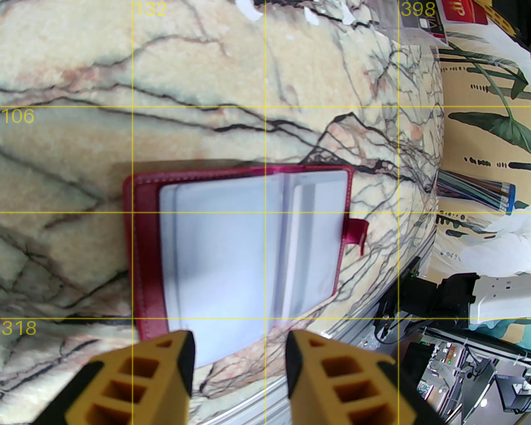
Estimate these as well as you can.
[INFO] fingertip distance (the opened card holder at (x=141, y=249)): 1.7 inches
